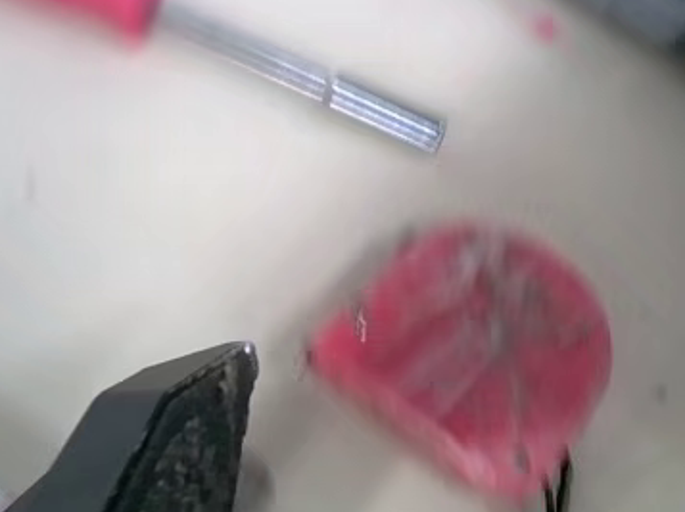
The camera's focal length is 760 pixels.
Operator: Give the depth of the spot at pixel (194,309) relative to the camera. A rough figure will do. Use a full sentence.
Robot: The spot at pixel (194,309) is at a depth of 17cm.
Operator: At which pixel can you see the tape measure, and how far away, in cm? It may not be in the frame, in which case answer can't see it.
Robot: (469,351), 16cm
